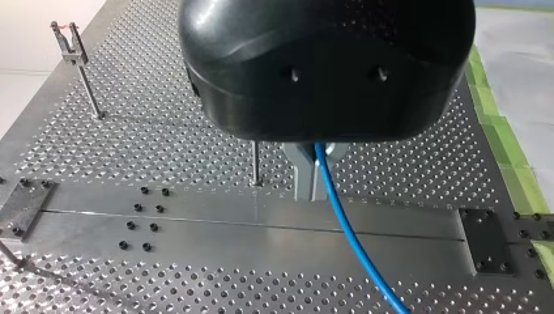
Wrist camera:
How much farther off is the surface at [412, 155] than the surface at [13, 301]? 18 cm.
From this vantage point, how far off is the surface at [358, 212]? 56 cm.
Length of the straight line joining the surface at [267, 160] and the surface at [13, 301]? 37 cm.
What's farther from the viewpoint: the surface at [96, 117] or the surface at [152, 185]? The surface at [96, 117].
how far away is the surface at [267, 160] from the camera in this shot 63 cm.
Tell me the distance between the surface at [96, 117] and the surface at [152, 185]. 19 cm.
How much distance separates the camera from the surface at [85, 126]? 66 cm.
